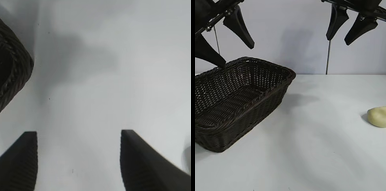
depth reading for the point at (108, 75) (millimetres)	322
the point at (27, 16) z-depth (millimetres)	344
the point at (50, 38) camera range (millimetres)	337
line length the point at (103, 1) to the point at (27, 16) (millimetres)	109
depth to the point at (186, 125) (millimetres)	305
the point at (99, 64) range from camera (millimetres)	325
the point at (36, 50) camera depth (millimetres)	340
